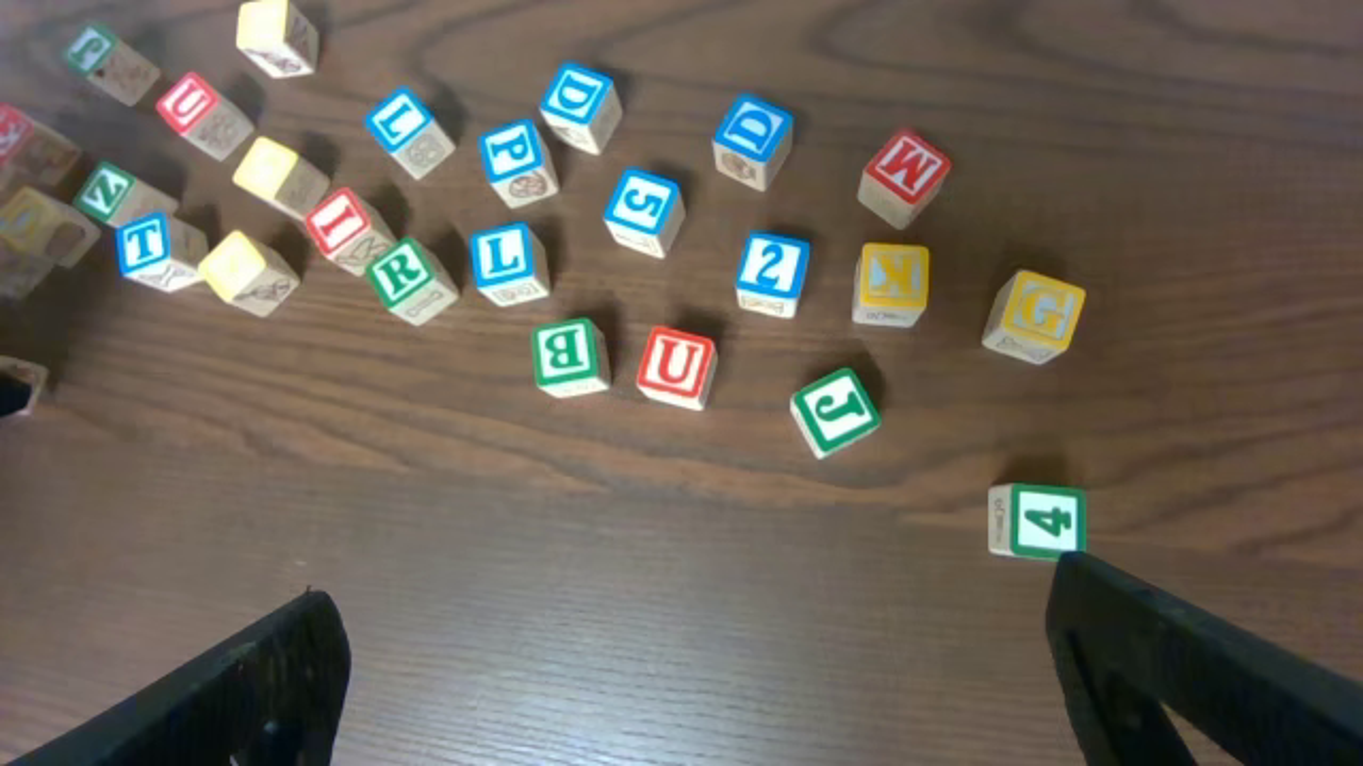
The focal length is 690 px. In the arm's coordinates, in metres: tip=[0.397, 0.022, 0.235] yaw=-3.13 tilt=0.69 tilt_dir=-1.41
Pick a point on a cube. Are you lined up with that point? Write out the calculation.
Cube: at (1038, 305)
Where the gripper would land if it went straight down: (739, 582)
Error right in the picture ≈ 0.136 m
Error up in the picture ≈ 0.120 m
Picture right, in the arm's axes = (cos(yaw), sin(yaw)) = (cos(-3.13), sin(-3.13)) = (-1.000, -0.012)
Picture up, in the arm's axes = (-sin(yaw), cos(yaw)) = (0.012, -1.000)
Move = error right × picture right + error up × picture up = 0.136 × (-1.000, -0.012) + 0.120 × (0.012, -1.000) = (-0.135, -0.122) m
Target = tip + move = (0.397, 0.022) + (-0.135, -0.122) = (0.262, -0.100) m
Distance to move = √((-0.135)² + (-0.122)²) = 0.182 m
Lined up (within 0.02 m)? 0.182 ≥ 0.02, so no
